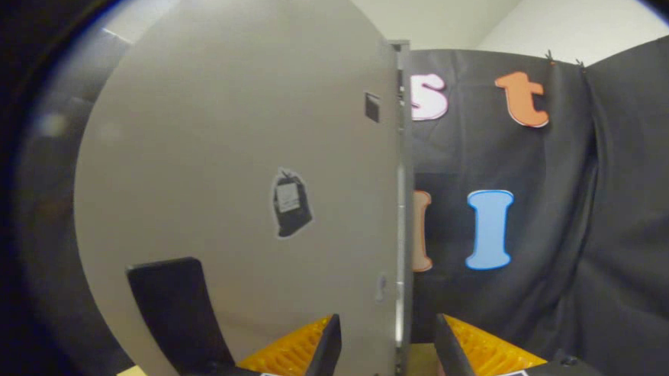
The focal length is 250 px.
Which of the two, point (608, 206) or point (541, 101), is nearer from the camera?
point (608, 206)

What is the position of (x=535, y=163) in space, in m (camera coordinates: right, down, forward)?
(0.660, -0.121, 0.639)

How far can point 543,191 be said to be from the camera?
2.048ft

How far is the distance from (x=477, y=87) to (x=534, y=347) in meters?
1.272

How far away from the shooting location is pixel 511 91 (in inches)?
26.78

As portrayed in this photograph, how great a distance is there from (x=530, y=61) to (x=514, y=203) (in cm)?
68.3

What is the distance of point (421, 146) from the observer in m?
0.806

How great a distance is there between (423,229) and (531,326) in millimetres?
673

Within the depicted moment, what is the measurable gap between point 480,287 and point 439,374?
0.386m

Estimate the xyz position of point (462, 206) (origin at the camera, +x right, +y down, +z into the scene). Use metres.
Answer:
(0.416, 0.062, 0.739)

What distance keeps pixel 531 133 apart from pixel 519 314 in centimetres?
78.5

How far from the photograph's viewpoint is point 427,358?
61.4cm

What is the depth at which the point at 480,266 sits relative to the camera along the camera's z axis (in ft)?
2.301

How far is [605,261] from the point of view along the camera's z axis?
0.411 metres

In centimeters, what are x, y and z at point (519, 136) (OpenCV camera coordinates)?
(60.9, -23.1, 66.7)

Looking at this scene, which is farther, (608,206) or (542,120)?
(542,120)

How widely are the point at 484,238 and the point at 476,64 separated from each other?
0.756 metres

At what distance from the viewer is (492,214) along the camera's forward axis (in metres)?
0.695

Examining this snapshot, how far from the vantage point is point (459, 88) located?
0.761m

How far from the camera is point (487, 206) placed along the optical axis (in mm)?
705
